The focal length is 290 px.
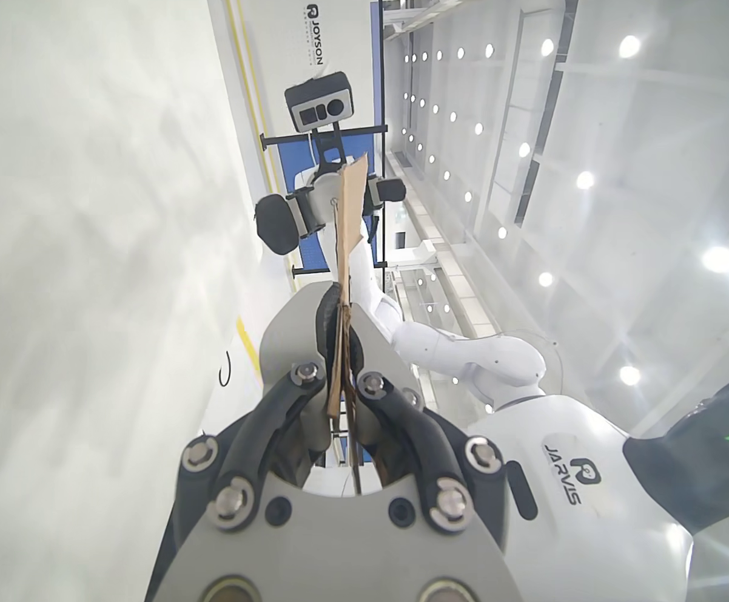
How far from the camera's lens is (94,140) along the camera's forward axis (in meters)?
0.208

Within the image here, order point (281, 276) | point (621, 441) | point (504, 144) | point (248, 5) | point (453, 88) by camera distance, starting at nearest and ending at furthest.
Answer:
point (621, 441) < point (248, 5) < point (281, 276) < point (504, 144) < point (453, 88)

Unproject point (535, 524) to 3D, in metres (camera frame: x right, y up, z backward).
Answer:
(0.203, -0.263, -0.332)

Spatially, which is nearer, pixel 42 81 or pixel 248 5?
pixel 42 81

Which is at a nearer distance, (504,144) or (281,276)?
(281,276)

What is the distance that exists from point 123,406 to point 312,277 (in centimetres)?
372.2

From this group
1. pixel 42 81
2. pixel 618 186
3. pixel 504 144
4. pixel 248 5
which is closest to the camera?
pixel 42 81

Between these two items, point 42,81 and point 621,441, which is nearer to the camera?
point 42,81

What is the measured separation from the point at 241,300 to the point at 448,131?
24.686 feet

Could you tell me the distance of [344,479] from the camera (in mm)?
492

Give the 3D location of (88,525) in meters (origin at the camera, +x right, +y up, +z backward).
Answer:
(-0.202, -0.166, -0.177)

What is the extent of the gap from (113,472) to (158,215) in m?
0.247

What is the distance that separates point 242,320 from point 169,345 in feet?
5.839

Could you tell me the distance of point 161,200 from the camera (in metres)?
0.299

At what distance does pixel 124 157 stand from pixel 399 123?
28.707ft

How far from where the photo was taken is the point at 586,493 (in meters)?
0.327

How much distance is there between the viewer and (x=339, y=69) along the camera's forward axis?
2.338 m

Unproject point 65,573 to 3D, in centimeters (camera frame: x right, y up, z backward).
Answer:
(-19.8, -18.2, -14.9)

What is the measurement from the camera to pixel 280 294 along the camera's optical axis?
300.8 cm

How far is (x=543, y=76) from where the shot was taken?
14.393 feet

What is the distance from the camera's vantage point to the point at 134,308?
0.251 meters

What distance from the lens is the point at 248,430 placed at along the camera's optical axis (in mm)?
70

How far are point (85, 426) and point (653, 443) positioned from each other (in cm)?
66.2
